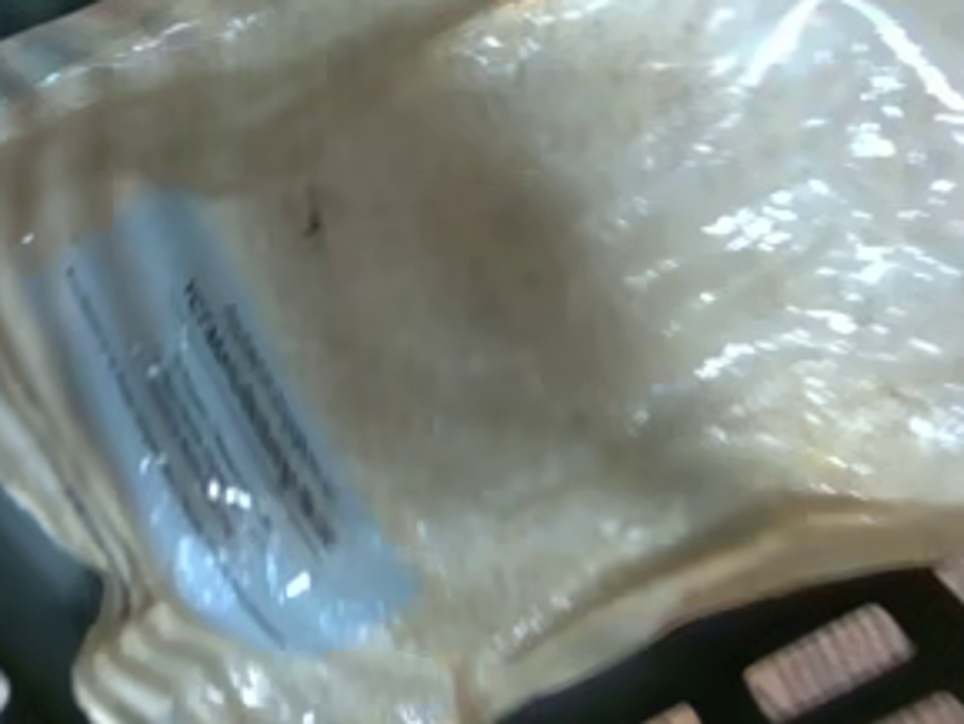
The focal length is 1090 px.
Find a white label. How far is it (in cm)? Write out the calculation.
Pixel: (265, 538)
Endpoints: (92, 237), (328, 647)
Span in the image = √((328 - 92)² + (647 - 237)²) = 473 px
Actual span ≈ 7.7 cm
Depth = focal length · actual span / span in the image = 1090 · 7.7 / 473 = 17.7 cm
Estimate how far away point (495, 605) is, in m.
0.18
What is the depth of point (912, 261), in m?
0.16
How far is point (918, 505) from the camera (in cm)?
16.6
